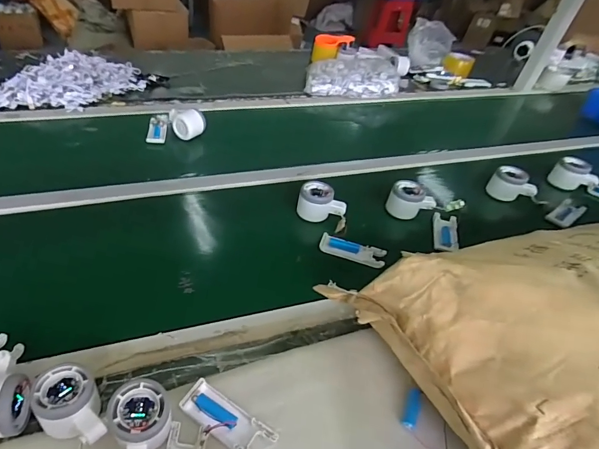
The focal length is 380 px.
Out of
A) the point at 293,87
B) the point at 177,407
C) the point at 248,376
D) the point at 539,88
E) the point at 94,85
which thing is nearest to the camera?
the point at 177,407

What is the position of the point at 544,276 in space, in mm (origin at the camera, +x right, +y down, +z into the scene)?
(217, 50, 376)

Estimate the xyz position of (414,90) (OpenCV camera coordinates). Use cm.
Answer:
(35.0, -41.8, 131.3)

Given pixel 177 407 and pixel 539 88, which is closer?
pixel 177 407

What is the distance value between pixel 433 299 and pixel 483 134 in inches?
47.20

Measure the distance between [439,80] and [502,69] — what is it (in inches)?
23.67

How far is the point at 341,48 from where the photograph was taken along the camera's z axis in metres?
1.34

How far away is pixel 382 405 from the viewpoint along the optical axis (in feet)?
1.46

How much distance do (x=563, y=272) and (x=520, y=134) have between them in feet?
4.04

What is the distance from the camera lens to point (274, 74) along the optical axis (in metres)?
1.27

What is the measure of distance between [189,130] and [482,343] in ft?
2.30

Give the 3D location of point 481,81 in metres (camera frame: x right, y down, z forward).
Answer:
(0.577, -0.460, 1.388)

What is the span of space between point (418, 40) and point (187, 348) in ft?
4.50

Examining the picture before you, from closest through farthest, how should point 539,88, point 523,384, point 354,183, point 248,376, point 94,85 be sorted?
point 523,384
point 248,376
point 354,183
point 94,85
point 539,88

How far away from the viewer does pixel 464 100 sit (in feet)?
4.22

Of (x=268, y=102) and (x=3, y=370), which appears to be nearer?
(x=3, y=370)

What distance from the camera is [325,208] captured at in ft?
2.28

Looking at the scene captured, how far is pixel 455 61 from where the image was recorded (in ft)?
4.72

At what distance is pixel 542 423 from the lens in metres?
0.30

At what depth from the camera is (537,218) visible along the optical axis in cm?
82.5

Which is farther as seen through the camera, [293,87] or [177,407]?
[293,87]

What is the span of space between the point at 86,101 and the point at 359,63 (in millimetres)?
777

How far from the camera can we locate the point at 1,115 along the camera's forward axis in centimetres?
78.7
